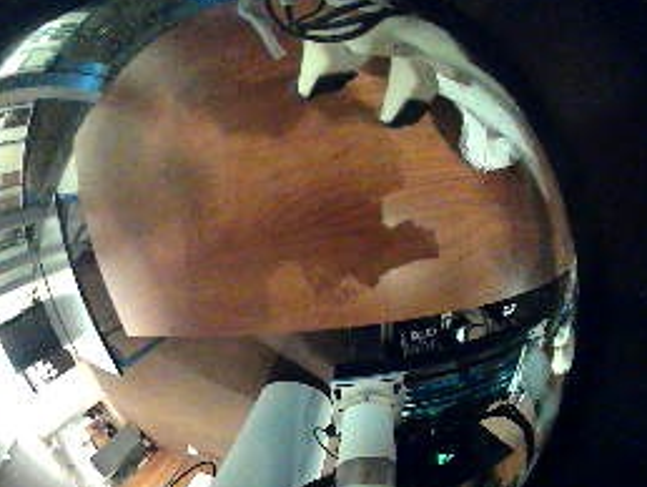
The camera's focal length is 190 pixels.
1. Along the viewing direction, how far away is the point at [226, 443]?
125.7 cm
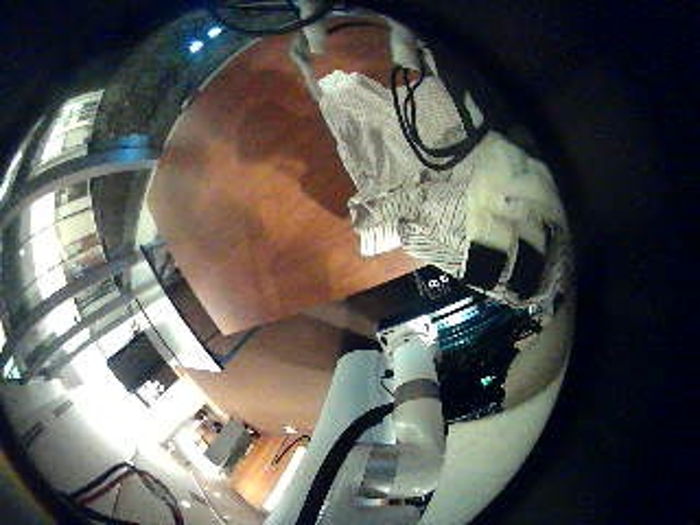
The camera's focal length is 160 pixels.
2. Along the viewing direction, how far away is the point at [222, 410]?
509.7 cm
